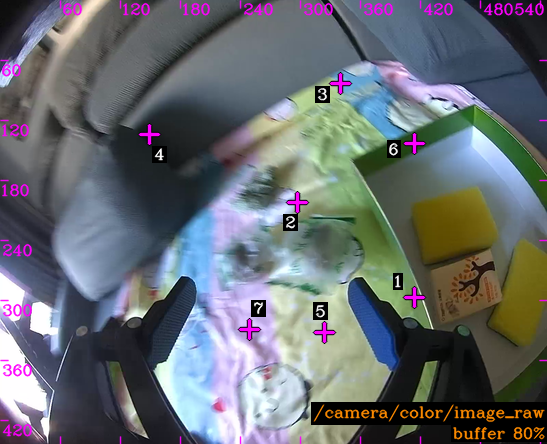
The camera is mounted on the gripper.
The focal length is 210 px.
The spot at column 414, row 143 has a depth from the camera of 18 cm.
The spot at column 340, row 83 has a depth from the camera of 39 cm.
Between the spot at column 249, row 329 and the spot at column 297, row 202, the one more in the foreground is the spot at column 249, row 329.
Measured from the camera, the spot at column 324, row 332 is 20 cm away.
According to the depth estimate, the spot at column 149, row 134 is 48 cm from the camera.
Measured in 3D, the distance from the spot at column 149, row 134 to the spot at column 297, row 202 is 47 cm.
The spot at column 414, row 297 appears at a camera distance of 14 cm.
